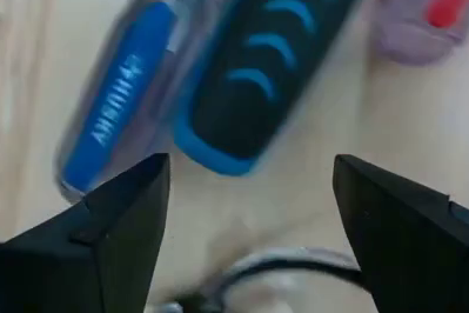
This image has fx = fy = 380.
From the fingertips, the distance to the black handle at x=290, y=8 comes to 4.6 cm.
